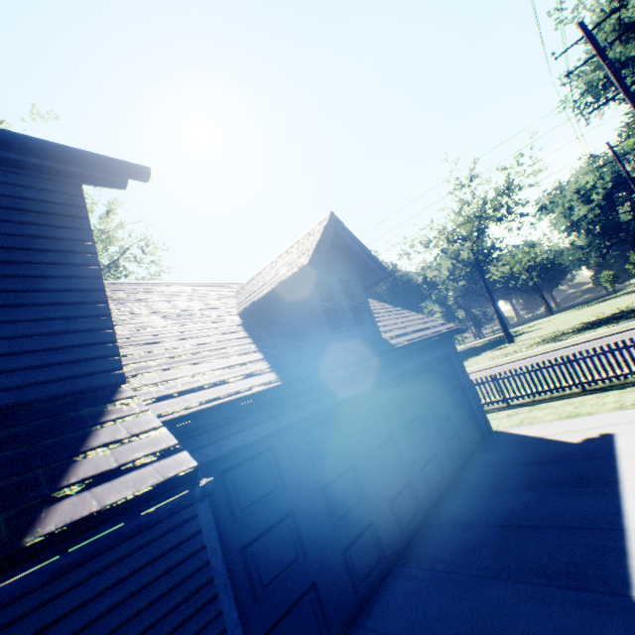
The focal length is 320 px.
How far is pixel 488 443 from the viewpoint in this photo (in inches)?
367

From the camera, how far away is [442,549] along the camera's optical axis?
5.35m

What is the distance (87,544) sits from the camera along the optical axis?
1.88 metres

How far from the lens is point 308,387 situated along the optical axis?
4957 millimetres

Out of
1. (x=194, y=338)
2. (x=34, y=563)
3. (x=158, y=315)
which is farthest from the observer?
(x=158, y=315)

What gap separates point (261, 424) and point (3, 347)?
2982 millimetres

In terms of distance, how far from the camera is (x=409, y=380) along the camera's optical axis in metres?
8.03

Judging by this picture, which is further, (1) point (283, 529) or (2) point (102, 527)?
(1) point (283, 529)

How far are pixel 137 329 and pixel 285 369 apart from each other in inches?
115

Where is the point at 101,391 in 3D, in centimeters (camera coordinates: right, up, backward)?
(-232, -79, -341)

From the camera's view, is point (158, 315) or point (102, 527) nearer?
point (102, 527)

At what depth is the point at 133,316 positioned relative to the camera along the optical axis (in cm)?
656

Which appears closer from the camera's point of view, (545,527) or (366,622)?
(366,622)

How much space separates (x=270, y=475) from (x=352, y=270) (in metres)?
5.59

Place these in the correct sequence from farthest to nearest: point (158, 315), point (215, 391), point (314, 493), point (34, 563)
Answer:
point (158, 315), point (314, 493), point (215, 391), point (34, 563)

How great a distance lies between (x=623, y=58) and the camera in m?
30.0

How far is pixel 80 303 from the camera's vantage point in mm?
3629

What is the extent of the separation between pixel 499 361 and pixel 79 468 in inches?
1112

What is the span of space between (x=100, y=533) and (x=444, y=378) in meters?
9.07

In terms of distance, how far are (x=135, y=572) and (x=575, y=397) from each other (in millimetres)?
12787

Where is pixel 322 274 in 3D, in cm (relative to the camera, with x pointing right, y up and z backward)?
(13, 102, -750)

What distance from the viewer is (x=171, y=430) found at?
3.35 meters

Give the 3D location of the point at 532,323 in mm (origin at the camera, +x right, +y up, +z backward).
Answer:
(44357, -1332, -65562)
